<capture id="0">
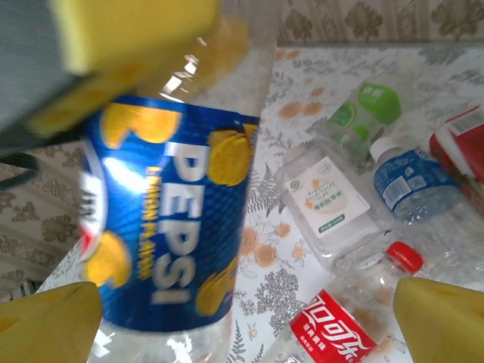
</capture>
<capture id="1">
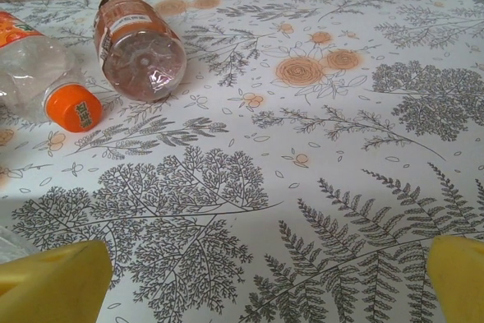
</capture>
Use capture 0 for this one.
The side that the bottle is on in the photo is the right.
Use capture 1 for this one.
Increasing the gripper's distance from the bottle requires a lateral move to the right.
